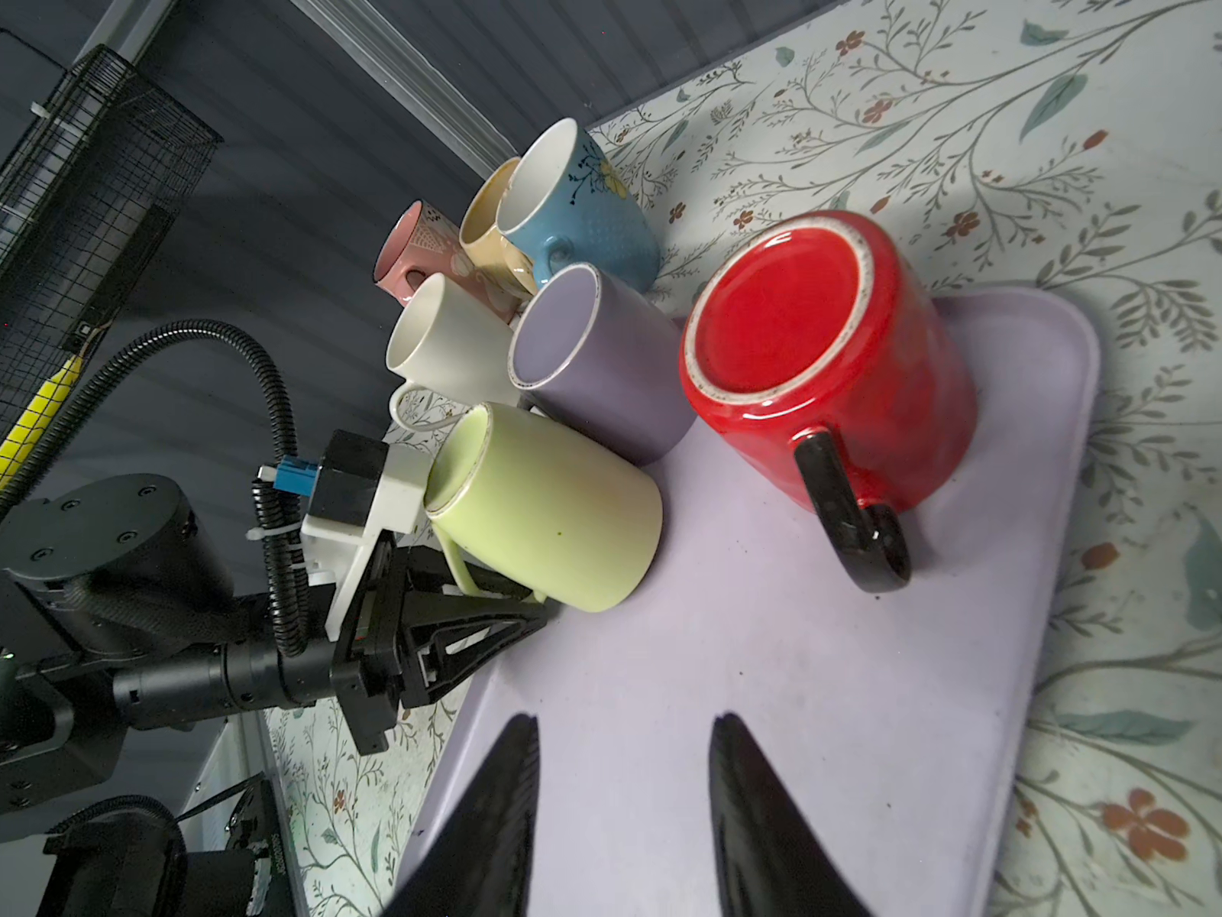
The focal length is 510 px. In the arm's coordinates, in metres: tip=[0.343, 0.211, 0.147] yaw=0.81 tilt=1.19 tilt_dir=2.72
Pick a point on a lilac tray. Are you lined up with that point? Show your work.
Lilac tray: pixel (877, 689)
Where the gripper would land if lowered straight down: (864, 778)
Error right in the image: about 0.012 m
Error up in the image: about 0.025 m
Image right, in the arm's axes = (cos(yaw), sin(yaw)) = (cos(0.81), sin(0.81)) = (0.689, 0.724)
Image up, in the arm's axes = (-sin(yaw), cos(yaw)) = (-0.724, 0.689)
Move = error right * image right + error up * image up = 0.012 * (0.689, 0.724) + 0.025 * (-0.724, 0.689) = (-0.010, 0.026) m
New position = tip + move = (0.343, 0.211) + (-0.010, 0.026) = (0.333, 0.237) m
Length of the move = sqrt((-0.010)^2 + 0.026^2) = 0.028 m
Lined up (within 0.02 m)? 0.028 >= 0.02, so no
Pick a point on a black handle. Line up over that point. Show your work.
Black handle: pixel (868, 539)
Where the gripper would land if lowered straight down: (864, 778)
Error right in the image: about 0.033 m
Error up in the image: about 0.056 m
Image right, in the arm's axes = (cos(yaw), sin(yaw)) = (cos(0.81), sin(0.81)) = (0.689, 0.724)
Image up, in the arm's axes = (-sin(yaw), cos(yaw)) = (-0.724, 0.689)
Move = error right * image right + error up * image up = 0.033 * (0.689, 0.724) + 0.056 * (-0.724, 0.689) = (-0.018, 0.062) m
New position = tip + move = (0.343, 0.211) + (-0.018, 0.062) = (0.325, 0.273) m
Length of the move = sqrt((-0.018)^2 + 0.062^2) = 0.065 m
Lined up to begin with (within 0.02 m)? 0.065 >= 0.02, so no
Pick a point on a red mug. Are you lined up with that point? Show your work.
Red mug: pixel (827, 377)
Where the gripper would land if lowered straight down: (864, 778)
Error right in the image: about 0.043 m, after correcting for the viewing angle (in raw pixels, the point is left of the landing spot)
Error up in the image: about 0.089 m
Image right, in the arm's axes = (cos(yaw), sin(yaw)) = (cos(0.81), sin(0.81)) = (0.689, 0.724)
Image up, in the arm's axes = (-sin(yaw), cos(yaw)) = (-0.724, 0.689)
Move = error right * image right + error up * image up = 0.043 * (0.689, 0.724) + 0.089 * (-0.724, 0.689) = (-0.035, 0.092) m
New position = tip + move = (0.343, 0.211) + (-0.035, 0.092) = (0.308, 0.303) m
Length of the move = sqrt((-0.035)^2 + 0.092^2) = 0.098 m
Lined up (within 0.02 m)? 0.098 >= 0.02, so no
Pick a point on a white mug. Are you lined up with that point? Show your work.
White mug: pixel (450, 338)
Where the gripper would land if lowered straight down: (864, 778)
Error right in the image: about -0.204 m
Error up in the image: about 0.271 m
Image right, in the arm's axes = (cos(yaw), sin(yaw)) = (cos(0.81), sin(0.81)) = (0.689, 0.724)
Image up, in the arm's axes = (-sin(yaw), cos(yaw)) = (-0.724, 0.689)
Move = error right * image right + error up * image up = -0.204 * (0.689, 0.724) + 0.271 * (-0.724, 0.689) = (-0.337, 0.039) m
New position = tip + move = (0.343, 0.211) + (-0.337, 0.039) = (0.006, 0.250) m
Length of the move = sqrt((-0.337)^2 + 0.039^2) = 0.339 m
Lined up (within 0.02 m)? 0.339 >= 0.02, so no
